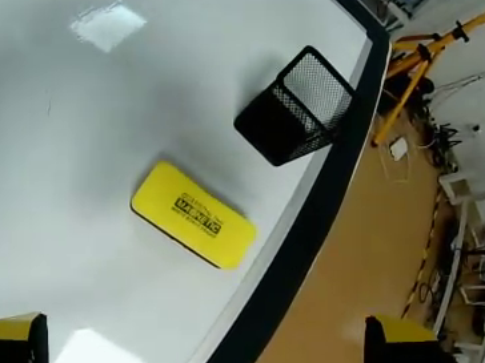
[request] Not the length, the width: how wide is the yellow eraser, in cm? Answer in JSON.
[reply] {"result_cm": 4.8}
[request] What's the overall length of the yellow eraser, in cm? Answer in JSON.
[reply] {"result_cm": 11.0}
